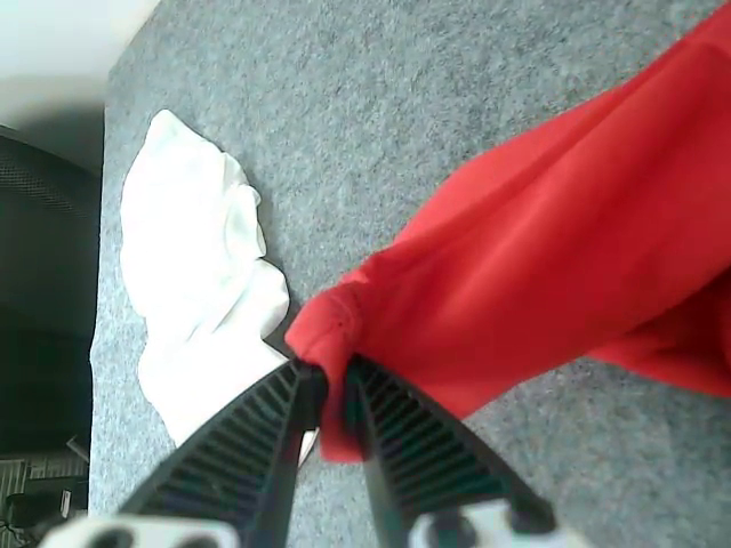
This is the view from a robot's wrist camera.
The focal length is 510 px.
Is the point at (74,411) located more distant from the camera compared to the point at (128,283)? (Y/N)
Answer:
Y
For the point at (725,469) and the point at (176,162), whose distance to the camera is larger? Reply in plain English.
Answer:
In terms of distance to the camera, between the point at (725,469) and the point at (176,162) the larger belongs to the point at (176,162).
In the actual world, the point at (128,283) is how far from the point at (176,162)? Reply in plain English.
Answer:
Between the point at (128,283) and the point at (176,162), the distance is 94 millimeters.
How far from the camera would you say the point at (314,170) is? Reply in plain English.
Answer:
The camera sees the point at (314,170) at a depth of 291 millimeters.
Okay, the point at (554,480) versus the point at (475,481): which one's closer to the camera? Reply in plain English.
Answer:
Of the point at (475,481) and the point at (554,480), the one nearer the lens is the point at (475,481).
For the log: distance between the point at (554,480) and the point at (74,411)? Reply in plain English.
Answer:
Going straight from the point at (554,480) to the point at (74,411) covers 1415 millimeters.
